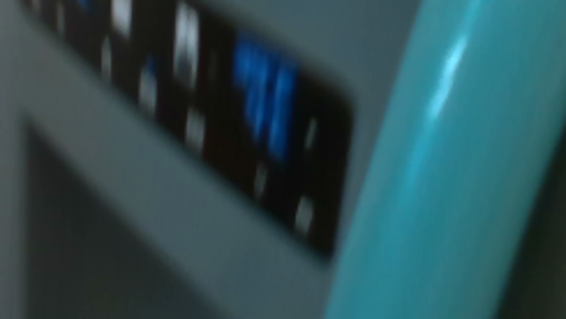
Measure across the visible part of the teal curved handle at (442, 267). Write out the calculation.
Physical span ≈ 1.9 cm
Edges: (350, 236), (501, 288)
Apparent span = √((501 − 350)² + (288 − 236)²) = 160 px
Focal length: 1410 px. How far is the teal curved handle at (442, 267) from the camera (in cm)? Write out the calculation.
Depth = focal length × physical span / apparent span = 1410 × 1.9 / 160 = 16.7 cm
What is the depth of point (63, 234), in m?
0.300
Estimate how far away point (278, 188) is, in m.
0.222
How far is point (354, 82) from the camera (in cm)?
20.1
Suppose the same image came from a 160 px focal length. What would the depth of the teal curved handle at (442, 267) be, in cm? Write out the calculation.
Depth = focal length × physical span / apparent span = 160 × 1.9 / 160 = 1.9 cm
